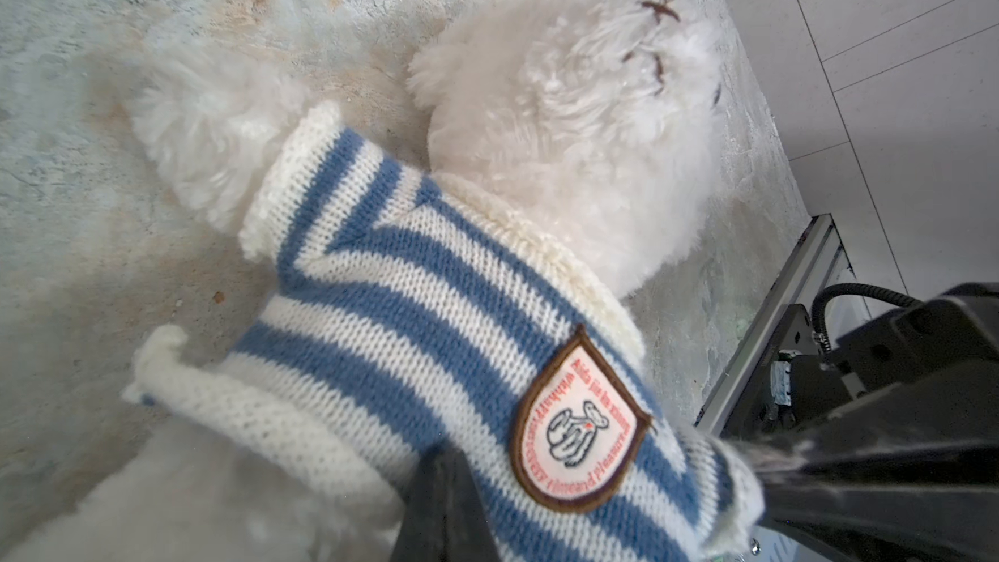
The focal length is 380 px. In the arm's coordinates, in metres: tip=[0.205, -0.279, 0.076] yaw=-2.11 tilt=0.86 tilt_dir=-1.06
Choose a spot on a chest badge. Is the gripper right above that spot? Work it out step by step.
Chest badge: at (580, 421)
Spot straight below the gripper: (350, 430)
Offset right in the picture ≈ 0.029 m
Offset up in the picture ≈ 0.012 m
Picture right, in the arm's axes = (cos(yaw), sin(yaw)) = (cos(-2.11), sin(-2.11)) = (-0.513, -0.858)
Picture up, in the arm's axes = (-sin(yaw), cos(yaw)) = (0.858, -0.513)
Move = offset right × picture right + offset up × picture up = 0.029 × (-0.513, -0.858) + 0.012 × (0.858, -0.513) = (-0.005, -0.031) m
Target = tip + move = (0.205, -0.279) + (-0.005, -0.031) = (0.200, -0.310) m
Distance to move = √((-0.005)² + (-0.031)²) = 0.031 m
Lined up (within 0.02 m)? 0.031 ≥ 0.02, so no
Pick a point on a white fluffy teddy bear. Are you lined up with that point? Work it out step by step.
White fluffy teddy bear: at (444, 324)
Spot straight below the gripper: (350, 430)
Offset right in the picture ≈ -0.004 m
Offset up in the picture ≈ 0.034 m
Picture right, in the arm's axes = (cos(yaw), sin(yaw)) = (cos(-2.11), sin(-2.11)) = (-0.513, -0.858)
Picture up, in the arm's axes = (-sin(yaw), cos(yaw)) = (0.858, -0.513)
Move = offset right × picture right + offset up × picture up = -0.004 × (-0.513, -0.858) + 0.034 × (0.858, -0.513) = (0.031, -0.014) m
Target = tip + move = (0.205, -0.279) + (0.031, -0.014) = (0.236, -0.293) m
Distance to move = √(0.031² + (-0.014)²) = 0.034 m
Lined up (within 0.02 m)? 0.034 ≥ 0.02, so no
